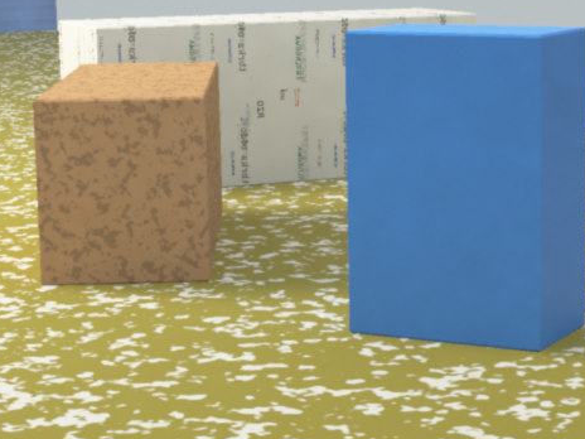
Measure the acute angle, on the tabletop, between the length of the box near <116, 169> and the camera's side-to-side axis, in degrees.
89
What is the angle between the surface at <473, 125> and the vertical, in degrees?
0
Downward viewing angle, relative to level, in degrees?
10
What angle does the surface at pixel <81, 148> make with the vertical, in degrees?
0
